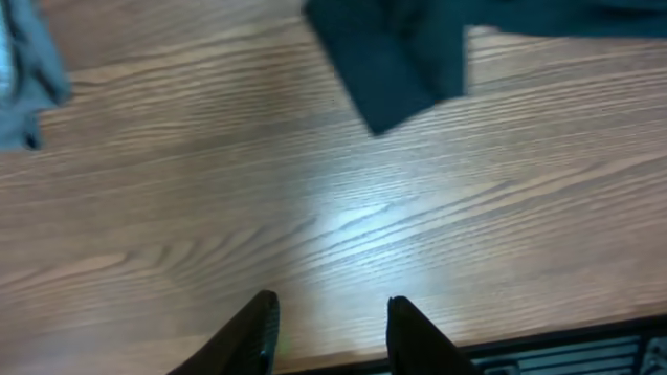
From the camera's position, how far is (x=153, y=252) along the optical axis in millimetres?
327

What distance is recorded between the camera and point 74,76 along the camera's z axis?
25.5 centimetres

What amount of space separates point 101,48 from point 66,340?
0.328 meters

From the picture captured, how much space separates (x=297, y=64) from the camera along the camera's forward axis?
253mm

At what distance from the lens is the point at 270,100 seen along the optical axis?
0.265 meters

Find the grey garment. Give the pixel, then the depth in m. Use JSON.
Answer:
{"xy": [20, 71], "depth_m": 0.234}

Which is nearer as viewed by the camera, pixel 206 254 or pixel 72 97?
pixel 72 97

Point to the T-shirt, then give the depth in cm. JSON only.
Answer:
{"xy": [397, 62], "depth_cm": 25.4}

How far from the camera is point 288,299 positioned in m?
0.355

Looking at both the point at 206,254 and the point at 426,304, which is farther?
the point at 426,304

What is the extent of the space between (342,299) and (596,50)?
30.6 cm

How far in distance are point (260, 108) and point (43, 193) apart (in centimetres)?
21.1

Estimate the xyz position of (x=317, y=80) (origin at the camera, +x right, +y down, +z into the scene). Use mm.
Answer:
(-12, -81, 258)

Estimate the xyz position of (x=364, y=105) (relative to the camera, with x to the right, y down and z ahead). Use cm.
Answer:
(2.5, -6.4, 26.7)

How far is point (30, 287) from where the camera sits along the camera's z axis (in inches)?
13.49

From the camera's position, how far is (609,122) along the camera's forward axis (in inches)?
10.81

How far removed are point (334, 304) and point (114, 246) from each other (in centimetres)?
22.3

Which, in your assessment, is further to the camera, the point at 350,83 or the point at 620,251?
the point at 620,251

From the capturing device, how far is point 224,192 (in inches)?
11.78
